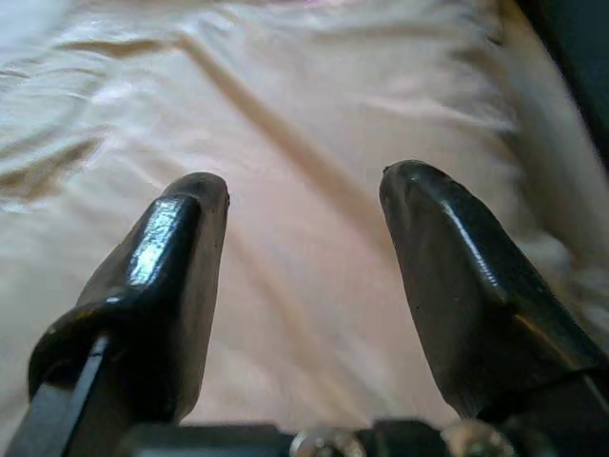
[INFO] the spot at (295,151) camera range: 260 millimeters
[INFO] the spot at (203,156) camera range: 280 millimeters
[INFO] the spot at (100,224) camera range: 254 millimeters
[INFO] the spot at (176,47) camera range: 411 millimeters
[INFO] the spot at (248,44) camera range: 377 millimeters
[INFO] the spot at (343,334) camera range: 175 millimeters
